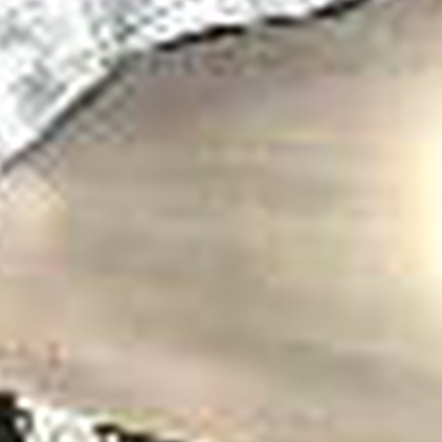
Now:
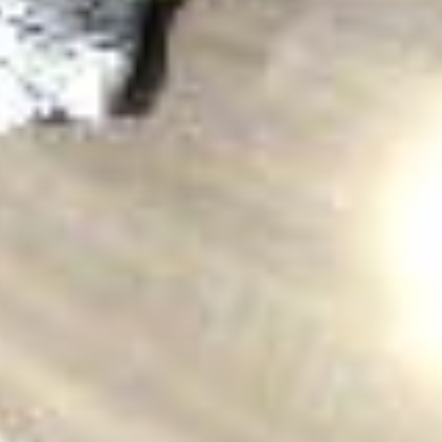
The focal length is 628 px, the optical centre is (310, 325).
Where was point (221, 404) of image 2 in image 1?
[289, 321]
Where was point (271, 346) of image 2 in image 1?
[314, 261]
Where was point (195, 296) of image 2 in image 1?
[249, 244]
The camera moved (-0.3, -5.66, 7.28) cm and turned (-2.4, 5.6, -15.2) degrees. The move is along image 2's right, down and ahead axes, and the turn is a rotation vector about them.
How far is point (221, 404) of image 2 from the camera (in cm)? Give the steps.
Match in image 1: (289, 321)
Lens distortion: small
Corrected for the turn = (289, 321) rotated by (2.4, -5.6, 15.2) degrees = (233, 281)
Disparity in y = 281 - 404 = -123 px
Pixels from centre = 281 - 325 = -44 px
Depth = (focal length × move down - pixels from centre × move ahead) / disparity = (628 × (-5.66) - (-44) × 7.28) / (-123) = (-3554.48 - (-320.32)) / (-123) = -3234.16 / (-123) = 26.3 cm
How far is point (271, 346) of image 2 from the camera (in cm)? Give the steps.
Match in image 1: (314, 261)
Lens distortion: small
Corrected for the turn = (314, 261) rotated by (2.4, -5.6, 15.2) degrees = (273, 230)
Disparity in y = 230 - 346 = -116 px
Pixels from centre = 230 - 325 = -95 px
Depth = (focal length × move down - pixels from centre × move ahead) / disparity = (628 × (-5.66) - (-95) × 7.28) / (-116) = (-3554.48 - (-691.6)) / (-116) = -2862.88 / (-116) = 24.7 cm
